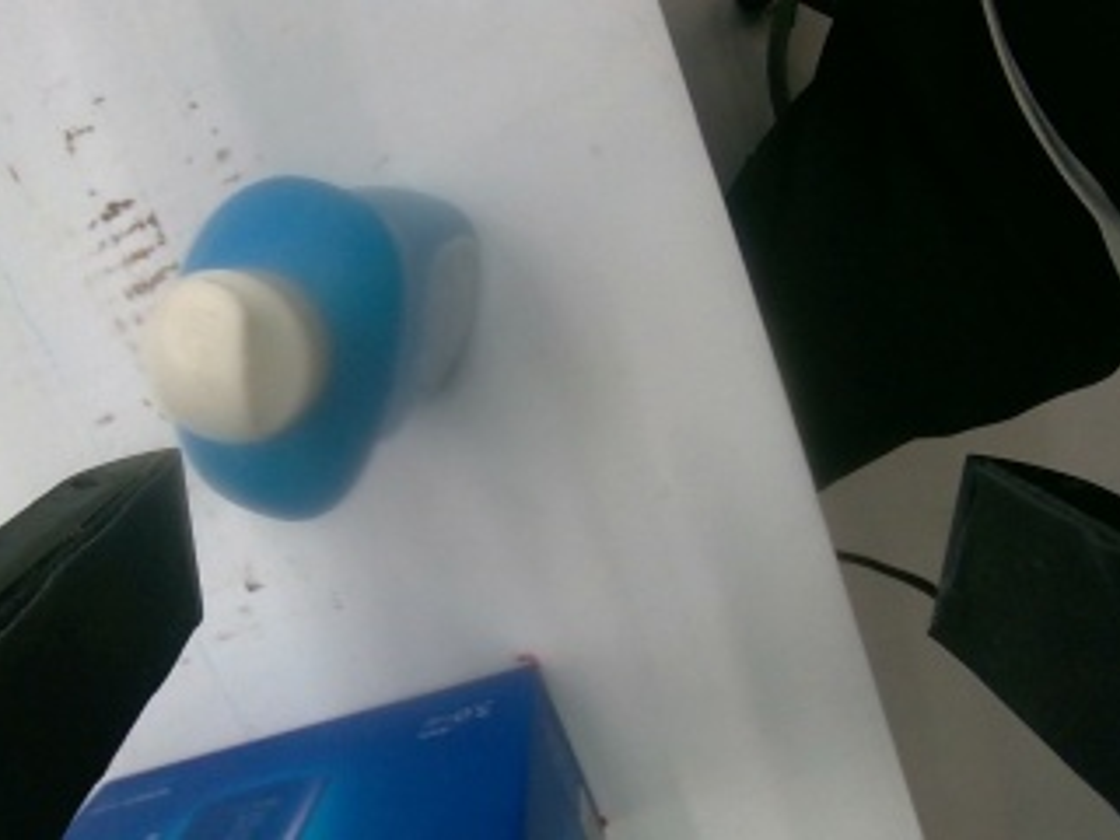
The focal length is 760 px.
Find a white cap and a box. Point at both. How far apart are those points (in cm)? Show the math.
White cap: pixel (232, 341), depth ≈ 13.1 cm
Box: pixel (446, 764), depth ≈ 30.4 cm
Offset in the image plane ≈ 15.4 cm
Depth offset = 30.4 − 13.1 = 17.3 cm
Total distance = √(offset in the image plane² + depth offset²) = √(15.4² + 17.3²) = 23.2 cm
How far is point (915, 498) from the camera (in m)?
1.01
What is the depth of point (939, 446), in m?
0.99
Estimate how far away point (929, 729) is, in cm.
106.2
